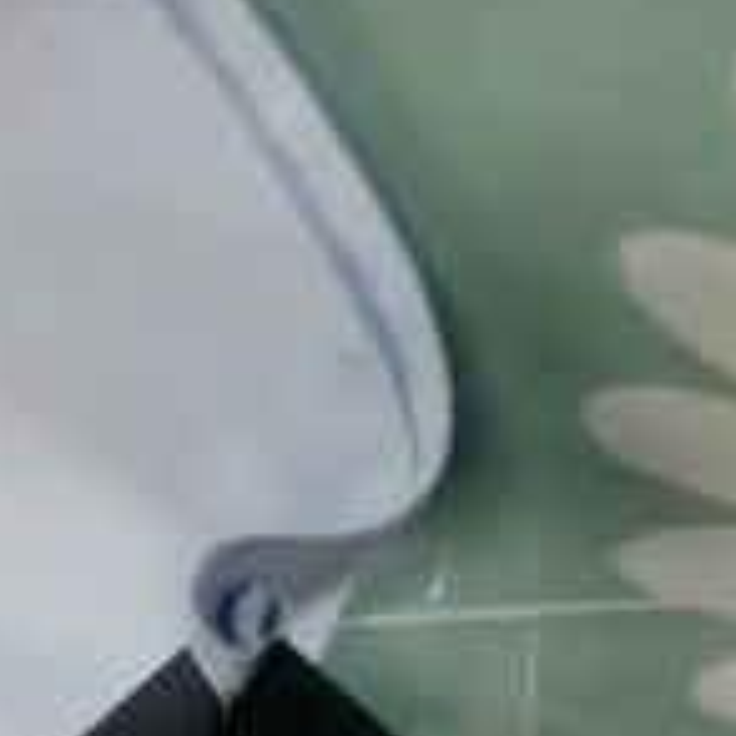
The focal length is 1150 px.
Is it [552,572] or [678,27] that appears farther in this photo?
[552,572]

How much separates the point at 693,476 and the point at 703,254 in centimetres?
3.1

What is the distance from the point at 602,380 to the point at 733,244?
0.080ft

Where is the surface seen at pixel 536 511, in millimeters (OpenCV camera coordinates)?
(23, 20, 164)

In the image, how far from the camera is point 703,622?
0.164 m

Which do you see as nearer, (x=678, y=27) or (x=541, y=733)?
(x=678, y=27)

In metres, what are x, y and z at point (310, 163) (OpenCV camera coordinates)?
(-0.007, -0.025, 0.144)

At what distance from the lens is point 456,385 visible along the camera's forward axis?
0.156 meters

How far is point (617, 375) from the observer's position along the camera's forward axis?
0.147 meters

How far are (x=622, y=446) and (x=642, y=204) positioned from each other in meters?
0.034

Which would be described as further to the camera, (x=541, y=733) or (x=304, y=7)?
(x=541, y=733)

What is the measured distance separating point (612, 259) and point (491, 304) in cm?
1.6

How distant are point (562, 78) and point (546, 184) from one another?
0.012 metres

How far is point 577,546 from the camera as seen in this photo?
16.5 cm

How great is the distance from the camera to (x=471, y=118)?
0.442 ft

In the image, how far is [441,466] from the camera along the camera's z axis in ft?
0.540

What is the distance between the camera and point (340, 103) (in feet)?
0.457

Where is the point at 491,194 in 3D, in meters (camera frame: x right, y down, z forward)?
(0.014, -0.020, 0.139)

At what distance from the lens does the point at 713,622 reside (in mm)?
163

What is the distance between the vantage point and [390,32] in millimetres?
132
